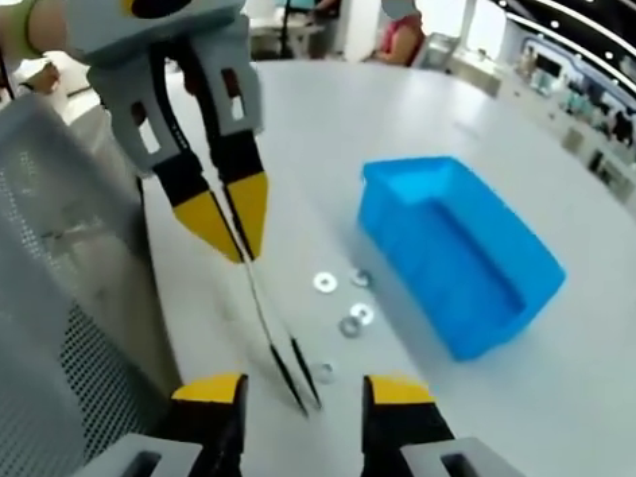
Is it the case that the spot at pixel (134, 127) lies farther from the camera than the spot at pixel (318, 54)? Return a boolean. Answer: false
Distance from camera to the spot at pixel (472, 236) minus distance to the spot at pixel (526, 280): what is it? Answer: Approximately 5.3 centimetres.
Find the distance between the spot at pixel (464, 382) and the camera. Answer: 16.2 centimetres from the camera.
